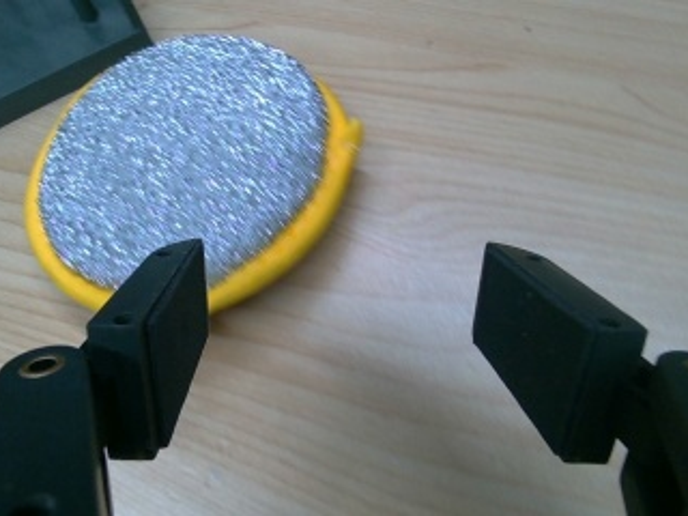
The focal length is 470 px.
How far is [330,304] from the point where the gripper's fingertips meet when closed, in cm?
4.8

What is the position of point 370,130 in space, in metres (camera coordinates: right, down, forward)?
(0.010, -0.051, 0.188)

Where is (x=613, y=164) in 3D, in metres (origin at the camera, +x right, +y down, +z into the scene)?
(0.096, -0.033, 0.175)

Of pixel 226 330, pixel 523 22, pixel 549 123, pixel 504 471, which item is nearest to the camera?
pixel 504 471

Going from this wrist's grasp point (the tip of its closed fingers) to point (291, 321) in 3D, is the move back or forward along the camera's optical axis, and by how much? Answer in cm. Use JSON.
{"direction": "forward", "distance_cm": 4.6}

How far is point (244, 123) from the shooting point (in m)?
0.158

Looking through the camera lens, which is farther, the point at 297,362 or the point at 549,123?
the point at 549,123

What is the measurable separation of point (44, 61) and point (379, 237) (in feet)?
0.574

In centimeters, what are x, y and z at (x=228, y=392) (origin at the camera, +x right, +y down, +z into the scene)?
(-3.8, 4.4, 15.0)

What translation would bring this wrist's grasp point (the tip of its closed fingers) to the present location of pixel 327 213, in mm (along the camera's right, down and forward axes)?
(-5, -21, 40)

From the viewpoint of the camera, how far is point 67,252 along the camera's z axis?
0.145 m

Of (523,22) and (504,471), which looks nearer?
(504,471)

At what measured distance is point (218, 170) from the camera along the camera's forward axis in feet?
0.496

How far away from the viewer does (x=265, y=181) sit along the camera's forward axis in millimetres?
149

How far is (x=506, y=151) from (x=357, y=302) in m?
0.081

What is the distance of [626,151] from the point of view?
0.579ft

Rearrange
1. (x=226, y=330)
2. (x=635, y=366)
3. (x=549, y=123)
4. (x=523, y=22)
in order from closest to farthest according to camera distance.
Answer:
(x=635, y=366)
(x=226, y=330)
(x=549, y=123)
(x=523, y=22)

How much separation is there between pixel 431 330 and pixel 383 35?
0.134 metres

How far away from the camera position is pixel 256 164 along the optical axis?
151mm

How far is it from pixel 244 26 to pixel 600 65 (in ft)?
0.509

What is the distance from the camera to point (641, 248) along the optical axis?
0.161 meters

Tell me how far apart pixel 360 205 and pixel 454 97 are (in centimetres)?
6.1

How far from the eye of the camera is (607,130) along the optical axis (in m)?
0.181

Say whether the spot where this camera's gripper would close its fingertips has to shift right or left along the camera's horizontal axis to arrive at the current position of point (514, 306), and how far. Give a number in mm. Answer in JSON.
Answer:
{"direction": "right", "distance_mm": 32}

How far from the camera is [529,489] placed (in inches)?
5.31

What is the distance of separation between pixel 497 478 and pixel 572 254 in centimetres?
7.6
